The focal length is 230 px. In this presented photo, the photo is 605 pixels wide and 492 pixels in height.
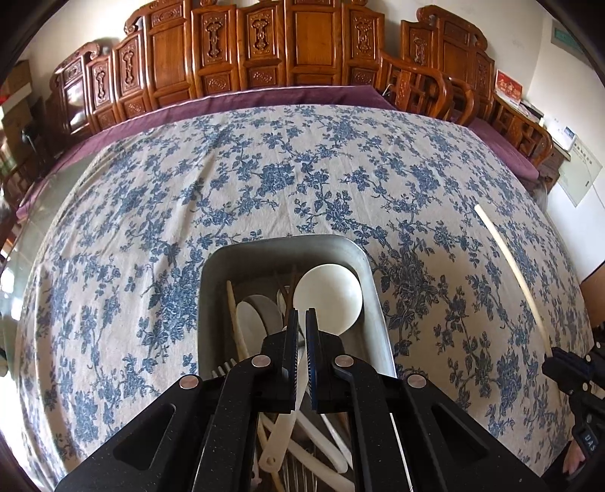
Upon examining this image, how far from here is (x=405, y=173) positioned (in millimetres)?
314

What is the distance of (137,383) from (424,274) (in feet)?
1.002

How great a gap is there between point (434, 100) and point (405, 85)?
188mm

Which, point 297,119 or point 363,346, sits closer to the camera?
point 363,346

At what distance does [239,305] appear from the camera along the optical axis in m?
0.168

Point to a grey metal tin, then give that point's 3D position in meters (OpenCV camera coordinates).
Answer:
(280, 244), at (-0.017, -0.010, 0.178)

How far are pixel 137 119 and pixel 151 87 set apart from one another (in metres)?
0.182

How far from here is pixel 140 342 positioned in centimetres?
17.2

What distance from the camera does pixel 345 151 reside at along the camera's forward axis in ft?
1.107

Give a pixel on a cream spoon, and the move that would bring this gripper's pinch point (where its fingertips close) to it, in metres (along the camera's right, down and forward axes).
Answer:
[327,299], offset (0.020, -0.001, 0.052)

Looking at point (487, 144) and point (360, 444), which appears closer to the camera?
point (360, 444)

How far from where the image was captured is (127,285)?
0.670 feet

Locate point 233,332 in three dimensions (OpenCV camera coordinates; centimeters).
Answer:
(-5.4, 5.9, 17.2)

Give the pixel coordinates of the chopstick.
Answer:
(517, 274)

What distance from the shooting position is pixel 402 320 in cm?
19.3

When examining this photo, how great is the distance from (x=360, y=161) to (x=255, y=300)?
260 millimetres

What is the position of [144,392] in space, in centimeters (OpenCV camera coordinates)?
(-14.3, 12.1, 14.8)

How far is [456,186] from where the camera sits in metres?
0.309

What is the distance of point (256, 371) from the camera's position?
72 millimetres

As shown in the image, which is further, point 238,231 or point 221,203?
point 221,203
